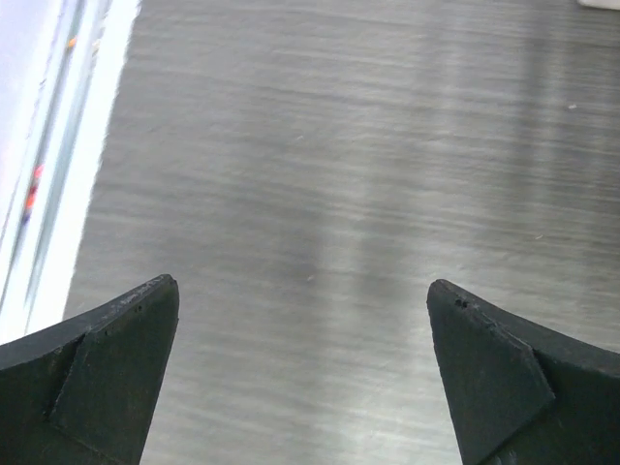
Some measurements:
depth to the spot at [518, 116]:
25.1 cm
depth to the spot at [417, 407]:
23.2 cm
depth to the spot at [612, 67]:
25.2 cm
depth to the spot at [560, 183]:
24.4 cm
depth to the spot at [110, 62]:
27.7 cm
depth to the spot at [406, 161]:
25.1 cm
